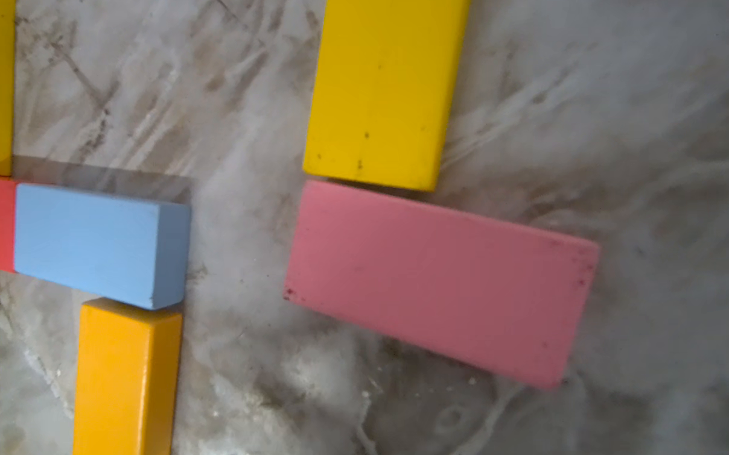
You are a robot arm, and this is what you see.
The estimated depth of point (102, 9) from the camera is 12.4 centimetres.
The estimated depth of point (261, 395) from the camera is 11.4 centimetres.
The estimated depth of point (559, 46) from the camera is 9.8 centimetres.
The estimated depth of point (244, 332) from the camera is 11.5 centimetres.
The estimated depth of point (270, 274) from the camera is 11.3 centimetres.
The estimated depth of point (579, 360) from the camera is 9.8 centimetres.
